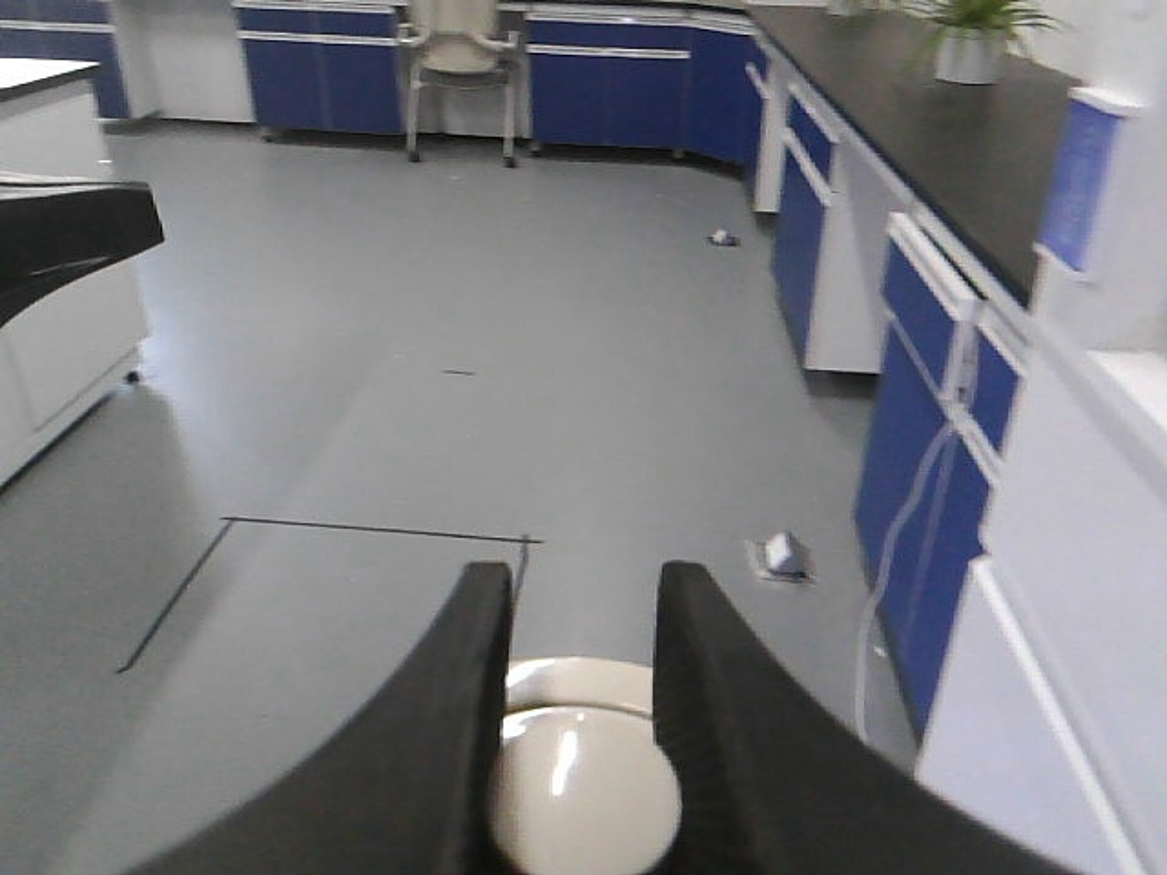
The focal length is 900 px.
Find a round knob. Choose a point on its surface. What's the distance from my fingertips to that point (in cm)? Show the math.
Where the fingertips would meet: pixel (588, 630), depth ≈ 12.0 cm
Round knob: pixel (586, 799), depth ≈ 7.9 cm
Forward = object depth - fingertip depth = 7.9 - 12.0 = -4.1 cm
Right of the fingertips ≈ 0.0 cm
Down from the fingertips ≈ 0.5 cm
Distance = √(forward² + right² + down²) = √((-4.1)² + 0.0² + 0.5²) = 4.1 cm
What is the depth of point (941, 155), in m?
1.439
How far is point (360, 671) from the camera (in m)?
1.424
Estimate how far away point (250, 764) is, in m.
1.271
